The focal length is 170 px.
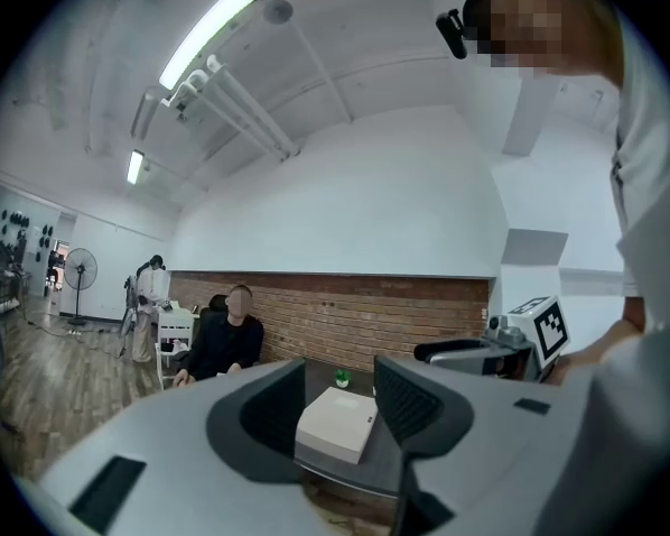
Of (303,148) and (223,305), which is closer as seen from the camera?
(223,305)

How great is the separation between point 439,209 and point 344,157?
952 millimetres

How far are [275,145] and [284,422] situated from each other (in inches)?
84.49

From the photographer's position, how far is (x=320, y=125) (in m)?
1.603

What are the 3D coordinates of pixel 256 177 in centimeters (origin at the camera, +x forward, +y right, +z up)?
(194.8, -102.7, 118.2)

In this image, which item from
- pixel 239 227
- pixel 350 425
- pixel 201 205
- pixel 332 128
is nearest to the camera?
pixel 350 425

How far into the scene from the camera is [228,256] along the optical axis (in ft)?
5.935

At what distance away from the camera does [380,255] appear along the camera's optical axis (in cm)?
105.4

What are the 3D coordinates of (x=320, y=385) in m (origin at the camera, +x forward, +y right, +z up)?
(0.803, -0.078, -0.639)

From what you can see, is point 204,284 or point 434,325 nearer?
point 434,325

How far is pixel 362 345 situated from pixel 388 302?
35.4 centimetres

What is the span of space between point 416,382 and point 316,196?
1.505 meters

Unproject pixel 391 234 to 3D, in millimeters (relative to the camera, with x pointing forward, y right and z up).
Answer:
(1049, 364, 216)

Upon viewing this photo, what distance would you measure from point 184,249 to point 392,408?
155.18 inches

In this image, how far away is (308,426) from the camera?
419 mm

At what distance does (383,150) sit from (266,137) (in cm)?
119.4

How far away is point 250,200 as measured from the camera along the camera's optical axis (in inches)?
73.28

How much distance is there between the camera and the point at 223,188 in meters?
2.349

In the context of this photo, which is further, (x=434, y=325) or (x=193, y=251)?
(x=193, y=251)

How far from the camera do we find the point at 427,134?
1084 mm

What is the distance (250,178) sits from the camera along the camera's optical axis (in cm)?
201.2

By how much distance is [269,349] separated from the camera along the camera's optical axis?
4.665 feet

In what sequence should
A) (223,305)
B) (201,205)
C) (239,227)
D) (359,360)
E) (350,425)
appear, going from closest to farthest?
(350,425) → (359,360) → (223,305) → (239,227) → (201,205)
